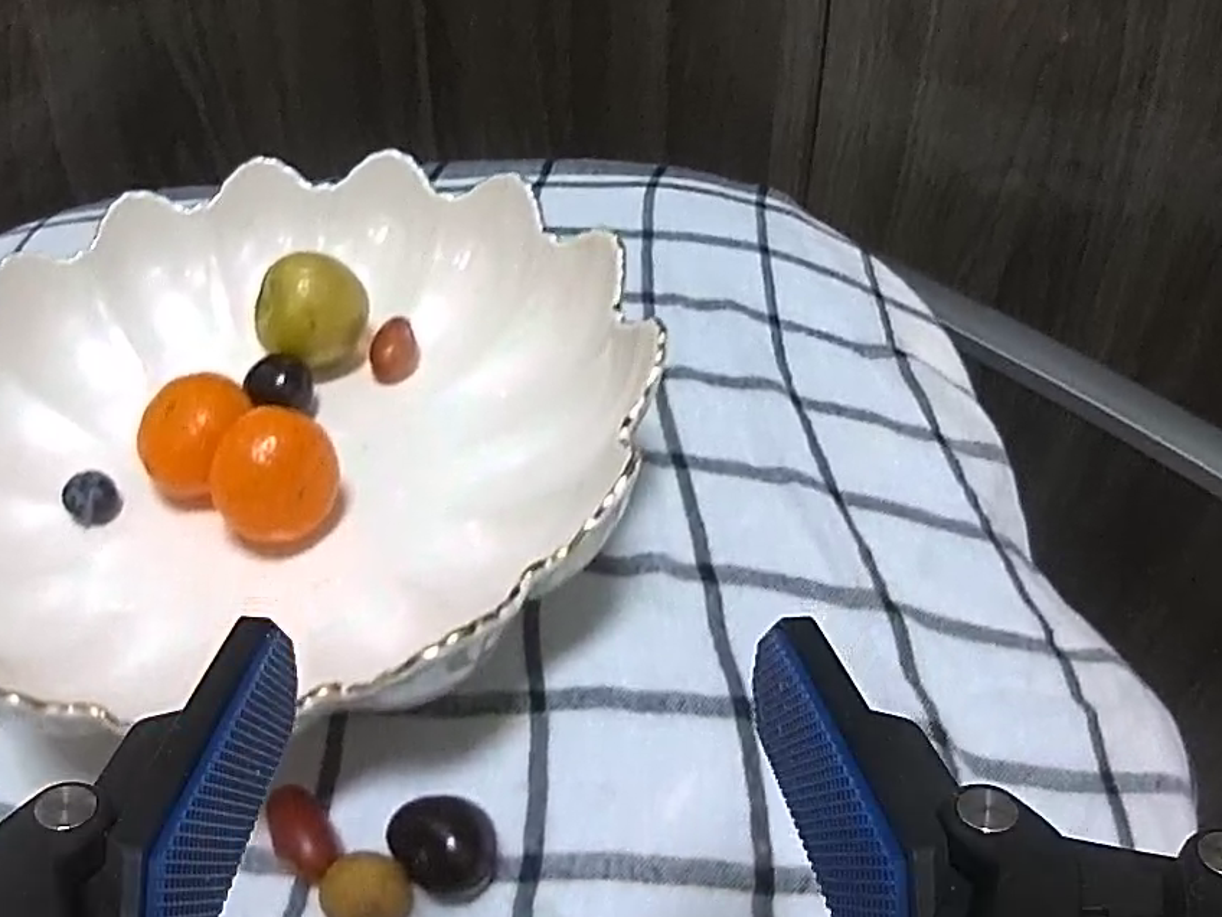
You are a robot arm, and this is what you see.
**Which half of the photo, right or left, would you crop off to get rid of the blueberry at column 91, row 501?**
left

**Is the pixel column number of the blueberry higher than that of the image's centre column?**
no

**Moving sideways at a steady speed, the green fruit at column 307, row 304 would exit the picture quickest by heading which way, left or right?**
left

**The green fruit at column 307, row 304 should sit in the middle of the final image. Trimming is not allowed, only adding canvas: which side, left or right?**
left

